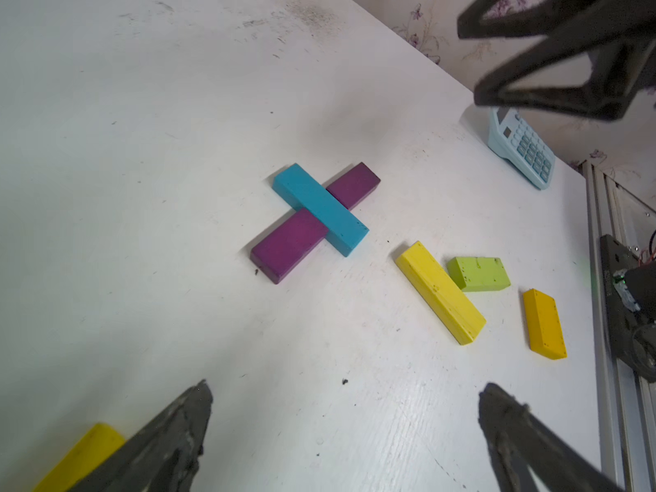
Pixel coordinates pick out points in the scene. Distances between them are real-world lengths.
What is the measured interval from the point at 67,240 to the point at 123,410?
10.6 cm

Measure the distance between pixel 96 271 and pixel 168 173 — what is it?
85mm

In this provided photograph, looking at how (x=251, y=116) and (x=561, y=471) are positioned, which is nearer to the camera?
(x=561, y=471)

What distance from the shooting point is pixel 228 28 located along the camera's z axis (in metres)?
0.350

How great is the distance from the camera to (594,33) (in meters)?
0.117

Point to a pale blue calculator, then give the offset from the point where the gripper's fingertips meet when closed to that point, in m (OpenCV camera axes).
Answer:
(521, 146), offset (0.299, -0.196, 0.318)

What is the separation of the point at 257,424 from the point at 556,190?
0.523 meters

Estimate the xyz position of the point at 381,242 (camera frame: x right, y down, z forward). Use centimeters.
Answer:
(5.1, -0.3, 26.1)

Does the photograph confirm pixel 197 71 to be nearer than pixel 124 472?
No

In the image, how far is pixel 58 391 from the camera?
5.89 inches

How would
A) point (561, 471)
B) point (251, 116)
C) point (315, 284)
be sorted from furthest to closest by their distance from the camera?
1. point (251, 116)
2. point (315, 284)
3. point (561, 471)

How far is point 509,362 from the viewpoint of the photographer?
24.2cm

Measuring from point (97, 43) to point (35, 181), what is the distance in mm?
160

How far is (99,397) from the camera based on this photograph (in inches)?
6.02

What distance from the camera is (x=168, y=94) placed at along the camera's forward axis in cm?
26.7

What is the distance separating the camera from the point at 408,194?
307 mm

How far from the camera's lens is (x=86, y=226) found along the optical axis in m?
0.191

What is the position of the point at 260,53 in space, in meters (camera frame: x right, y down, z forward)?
(-0.082, -0.225, 0.347)
